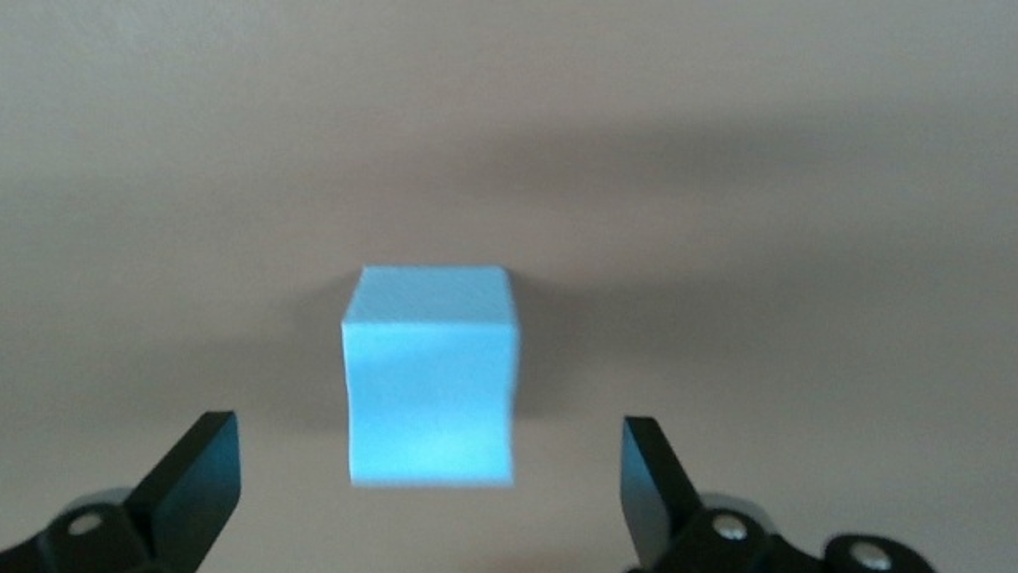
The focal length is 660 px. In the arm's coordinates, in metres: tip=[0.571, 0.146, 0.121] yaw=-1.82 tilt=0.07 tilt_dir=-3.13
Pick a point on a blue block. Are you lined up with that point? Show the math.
Blue block: pixel (431, 373)
Where the gripper would land: (442, 342)
Error right in the picture: about -0.004 m
Error up in the picture: about -0.011 m
Picture right, in the arm's axes = (cos(yaw), sin(yaw)) = (cos(-1.82), sin(-1.82)) = (-0.247, -0.969)
Picture up, in the arm's axes = (-sin(yaw), cos(yaw)) = (0.969, -0.247)
Move = error right * picture right + error up * picture up = -0.004 * (-0.247, -0.969) + (-0.011) * (0.969, -0.247) = (-0.010, 0.007) m
Goal = tip + move = (0.571, 0.146) + (-0.010, 0.007) = (0.561, 0.153) m
Length of the move = sqrt((-0.010)^2 + 0.007^2) = 0.012 m
Lined up (within 0.02 m)? 0.012 < 0.02, so yes
